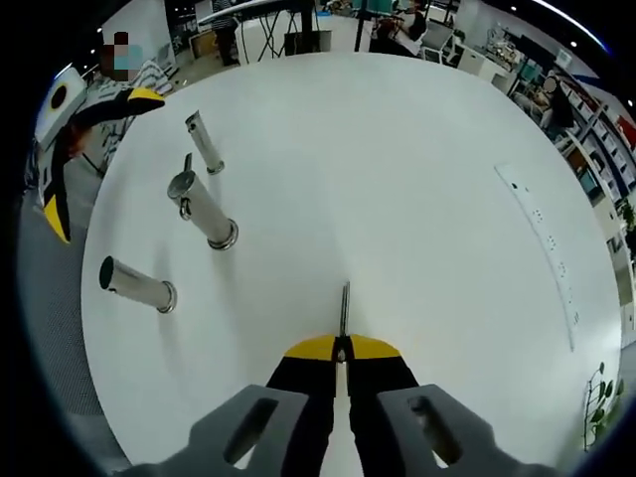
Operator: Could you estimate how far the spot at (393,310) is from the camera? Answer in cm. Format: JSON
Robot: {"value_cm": 13.1}
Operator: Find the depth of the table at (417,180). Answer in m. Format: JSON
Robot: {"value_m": 0.179}
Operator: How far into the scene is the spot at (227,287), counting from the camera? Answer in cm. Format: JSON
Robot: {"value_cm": 13.1}
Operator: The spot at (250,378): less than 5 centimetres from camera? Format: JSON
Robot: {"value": false}
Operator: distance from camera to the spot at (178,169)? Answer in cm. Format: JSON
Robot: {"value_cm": 17.6}
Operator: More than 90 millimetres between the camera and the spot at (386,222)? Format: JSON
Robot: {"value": true}
